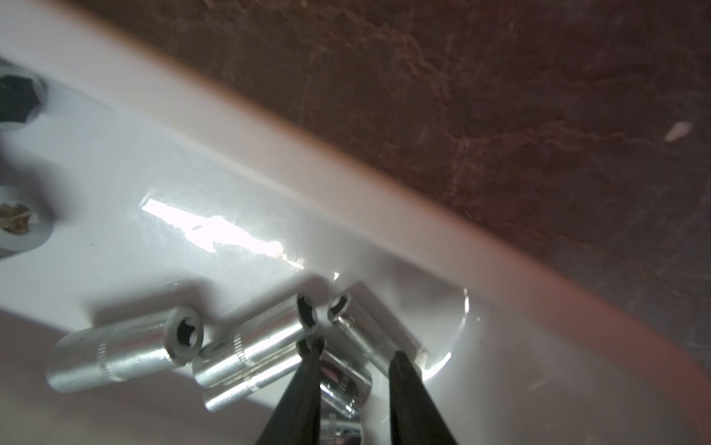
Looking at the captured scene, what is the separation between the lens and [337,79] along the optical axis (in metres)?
0.083

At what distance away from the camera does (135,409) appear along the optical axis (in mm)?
127

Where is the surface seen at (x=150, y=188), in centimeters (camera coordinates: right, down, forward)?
(-6.9, -1.1, 9.2)

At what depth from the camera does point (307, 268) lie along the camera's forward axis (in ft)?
0.344

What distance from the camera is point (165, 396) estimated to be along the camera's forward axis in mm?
126

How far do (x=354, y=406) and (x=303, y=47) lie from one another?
127 millimetres

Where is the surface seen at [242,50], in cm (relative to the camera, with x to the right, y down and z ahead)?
(-3.3, -4.7, 7.9)

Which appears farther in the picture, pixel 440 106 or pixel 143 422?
pixel 143 422

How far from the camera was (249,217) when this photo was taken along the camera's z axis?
97 mm

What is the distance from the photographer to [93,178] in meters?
0.090

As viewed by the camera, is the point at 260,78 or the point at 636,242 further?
the point at 636,242

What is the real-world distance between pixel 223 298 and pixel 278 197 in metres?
0.046

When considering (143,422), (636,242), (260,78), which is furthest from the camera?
(143,422)

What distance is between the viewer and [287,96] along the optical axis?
8.4 cm

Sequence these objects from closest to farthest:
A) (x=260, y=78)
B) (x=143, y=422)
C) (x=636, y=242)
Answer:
(x=260, y=78), (x=636, y=242), (x=143, y=422)

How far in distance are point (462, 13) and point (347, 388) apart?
12.9cm

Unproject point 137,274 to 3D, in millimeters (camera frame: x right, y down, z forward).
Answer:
(-82, 18, 104)

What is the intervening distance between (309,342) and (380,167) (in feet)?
0.227

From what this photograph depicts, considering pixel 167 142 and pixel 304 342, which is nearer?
pixel 167 142

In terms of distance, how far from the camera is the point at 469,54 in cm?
8.1

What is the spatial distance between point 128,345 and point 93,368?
0.015 metres

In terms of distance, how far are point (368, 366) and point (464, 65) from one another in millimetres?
112

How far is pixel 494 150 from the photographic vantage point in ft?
0.300
